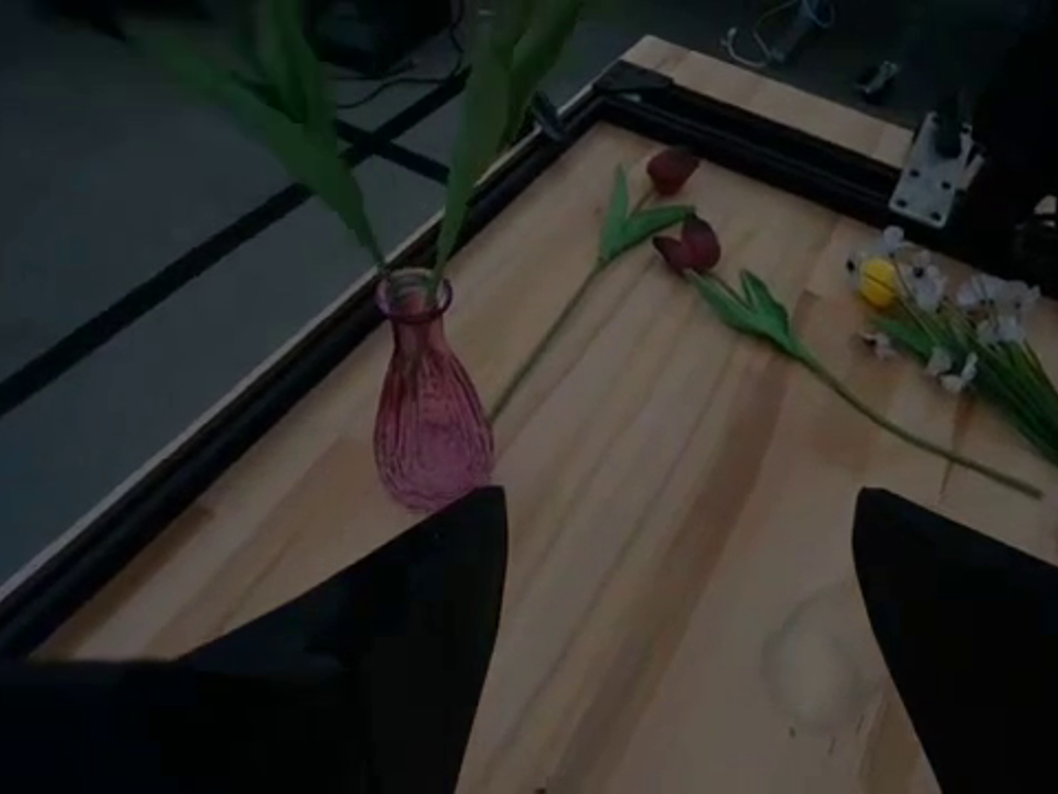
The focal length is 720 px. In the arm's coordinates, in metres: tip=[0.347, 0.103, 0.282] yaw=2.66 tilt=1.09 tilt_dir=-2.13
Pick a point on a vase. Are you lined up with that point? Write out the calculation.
Vase: at (426, 420)
Where the gripper would land if lowered straight down: below the image
Gap right in the image ≈ -0.087 m
Gap up in the image ≈ 0.188 m
Image right, in the arm's axes = (cos(yaw), sin(yaw)) = (cos(2.66), sin(2.66)) = (-0.886, 0.463)
Image up, in the arm's axes = (-sin(yaw), cos(yaw)) = (-0.463, -0.886)
Move = gap right × image right + gap up × image up = -0.087 × (-0.886, 0.463) + 0.188 × (-0.463, -0.886) = (-0.010, -0.207) m
Target = tip + move = (0.347, 0.103) + (-0.010, -0.207) = (0.337, -0.104) m
Distance to move = √((-0.010)² + (-0.207)²) = 0.207 m
Lined up (within 0.02 m)? 0.207 ≥ 0.02, so no
